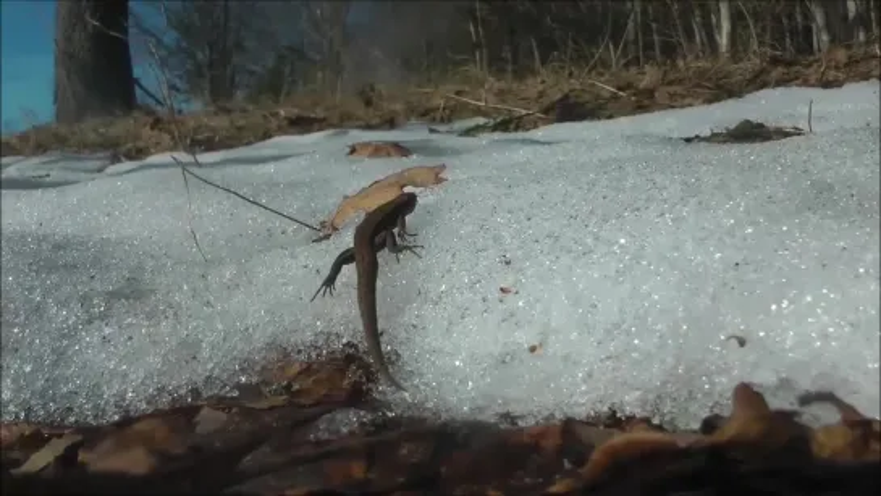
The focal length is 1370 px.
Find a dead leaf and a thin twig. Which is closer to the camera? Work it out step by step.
Dead leaf: pixel (138, 446), depth: about 64.8 cm
Thin twig: pixel (178, 139), depth: about 100.3 cm
Depths: 64.8 < 100.3
Closer to the camera: dead leaf
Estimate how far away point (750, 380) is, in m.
0.63
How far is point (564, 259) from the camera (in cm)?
71.9
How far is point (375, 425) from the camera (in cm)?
66.8
